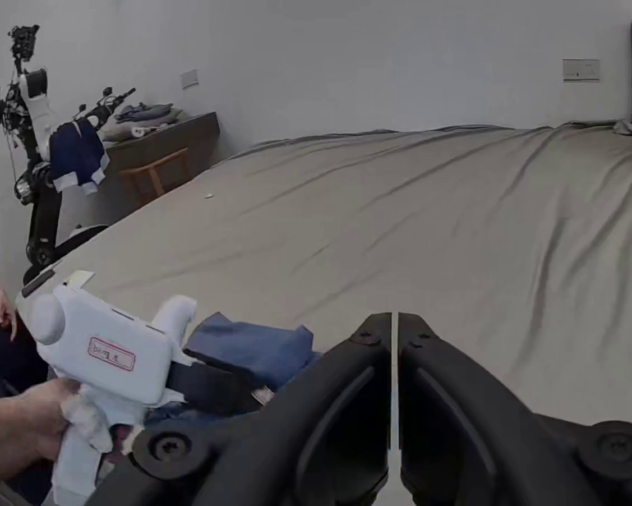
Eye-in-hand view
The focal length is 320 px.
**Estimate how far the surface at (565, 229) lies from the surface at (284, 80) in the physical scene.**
about 1.495 m

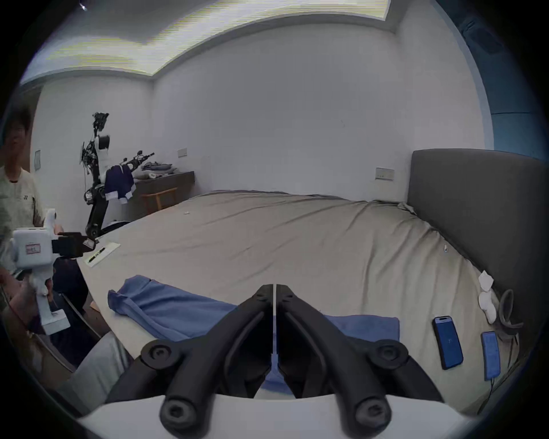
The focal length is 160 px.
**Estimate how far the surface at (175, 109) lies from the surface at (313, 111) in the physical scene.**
about 1.696 m

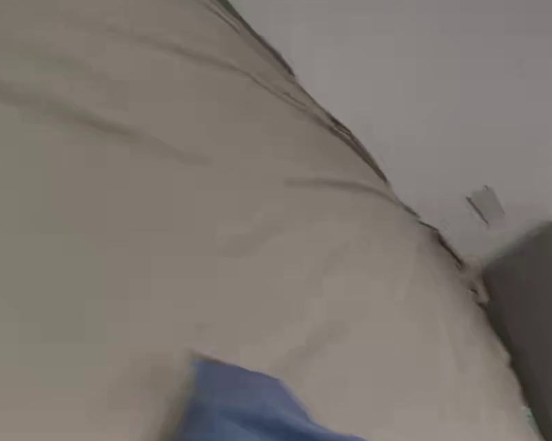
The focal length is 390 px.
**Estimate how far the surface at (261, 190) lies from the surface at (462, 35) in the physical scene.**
about 1.068 m

